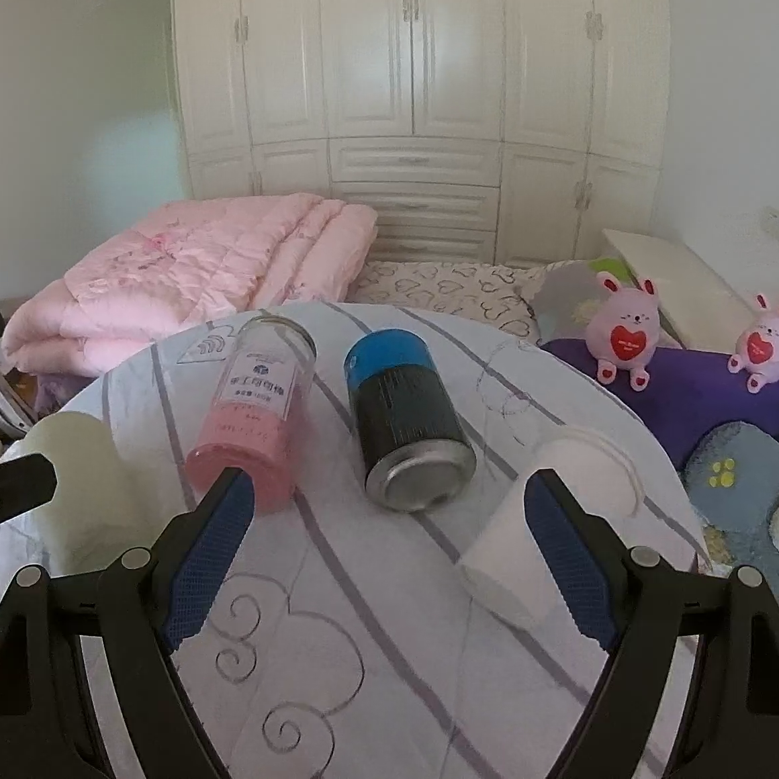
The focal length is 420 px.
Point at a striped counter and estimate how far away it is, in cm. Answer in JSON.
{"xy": [395, 645], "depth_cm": 17.3}
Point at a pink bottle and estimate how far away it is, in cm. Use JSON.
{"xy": [254, 417], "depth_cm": 22.4}
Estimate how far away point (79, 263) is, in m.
1.075
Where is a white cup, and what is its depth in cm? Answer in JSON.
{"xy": [509, 560], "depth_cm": 16.2}
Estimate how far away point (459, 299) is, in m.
1.291
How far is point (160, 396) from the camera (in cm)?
32.4
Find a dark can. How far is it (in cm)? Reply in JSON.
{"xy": [409, 424], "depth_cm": 22.1}
